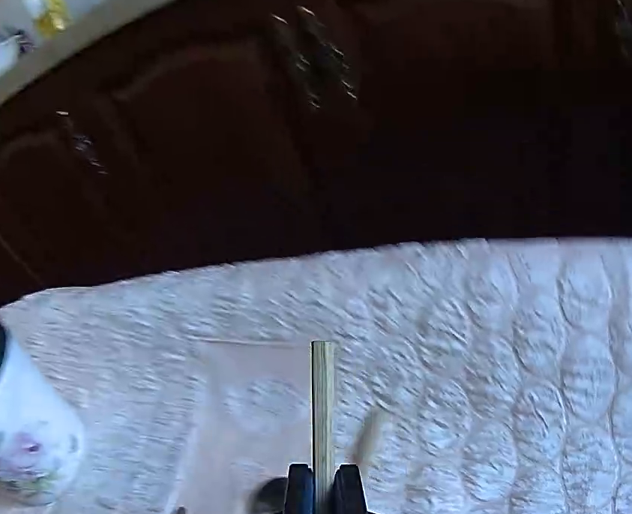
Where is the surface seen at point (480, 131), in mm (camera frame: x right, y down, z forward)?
(232, -189, 622)

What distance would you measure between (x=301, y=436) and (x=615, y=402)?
18.6 cm

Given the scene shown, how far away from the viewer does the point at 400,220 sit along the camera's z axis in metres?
0.756

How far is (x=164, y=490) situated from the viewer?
26.3 centimetres

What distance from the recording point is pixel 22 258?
95.5cm

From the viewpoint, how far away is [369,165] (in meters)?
0.699

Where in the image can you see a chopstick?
(321,401)

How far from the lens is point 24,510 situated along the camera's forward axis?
28.3cm

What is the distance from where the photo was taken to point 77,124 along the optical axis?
0.706 metres

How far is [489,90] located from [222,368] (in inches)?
20.16

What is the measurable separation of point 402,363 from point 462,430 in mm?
52

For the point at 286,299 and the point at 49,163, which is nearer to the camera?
the point at 286,299

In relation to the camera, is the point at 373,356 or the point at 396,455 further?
the point at 373,356

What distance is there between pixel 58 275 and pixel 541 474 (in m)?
1.069

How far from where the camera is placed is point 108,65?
62.9cm

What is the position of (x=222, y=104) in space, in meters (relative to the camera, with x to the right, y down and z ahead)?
(-0.138, -0.235, 0.666)

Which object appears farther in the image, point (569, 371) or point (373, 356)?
point (373, 356)

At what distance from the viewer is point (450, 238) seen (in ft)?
2.479
